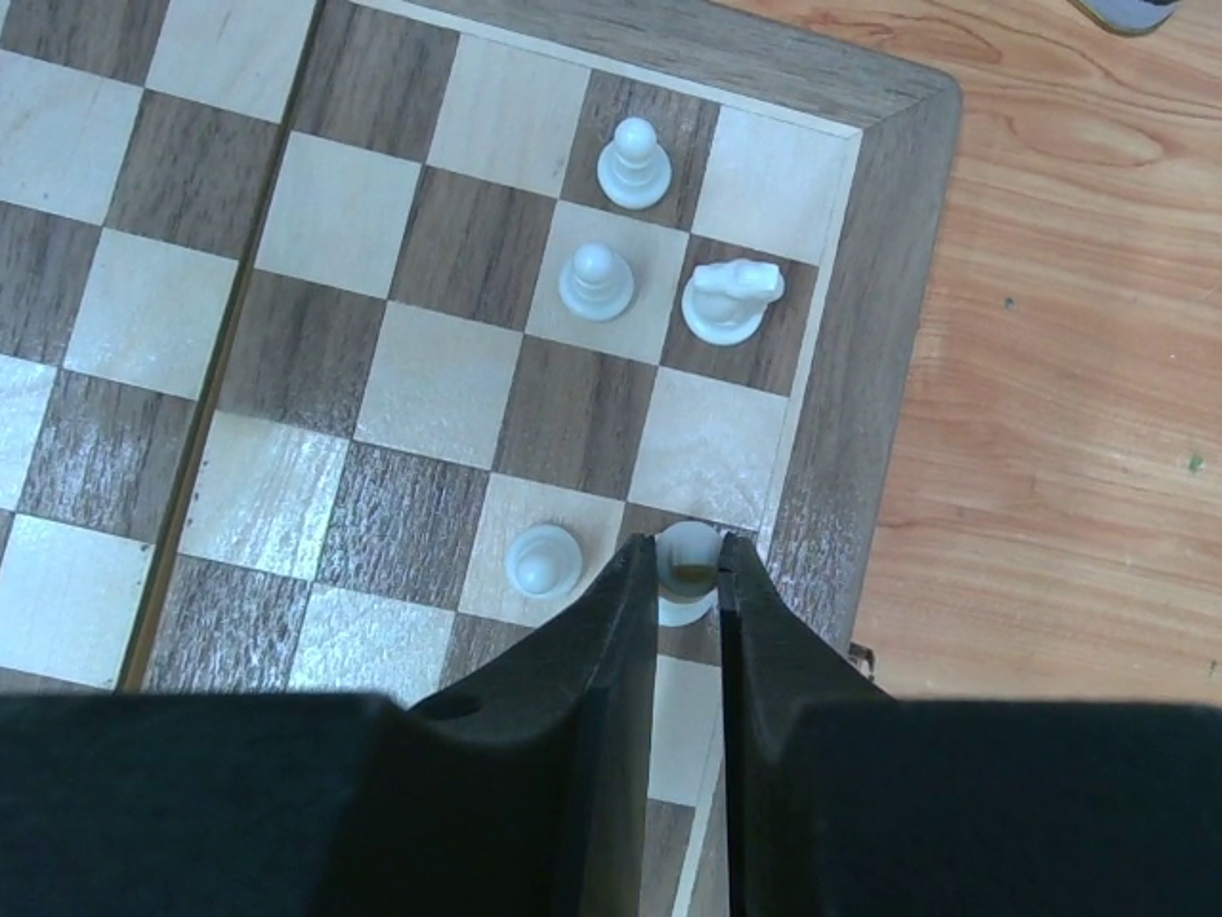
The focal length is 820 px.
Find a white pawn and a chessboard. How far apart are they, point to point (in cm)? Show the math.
White pawn: pixel (632, 163), depth ≈ 17.6 cm
Chessboard: pixel (273, 386), depth ≈ 17.2 cm
Gap in the image plane ≈ 8.9 cm
Depth gap = 17.6 − 17.2 = 0.4 cm
Straight-line distance = √(gap in the image plane² + depth gap²) = √(8.9² + 0.4²) = 8.9 cm
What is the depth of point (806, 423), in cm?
18.4
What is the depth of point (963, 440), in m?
0.213
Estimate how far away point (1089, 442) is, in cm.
21.7
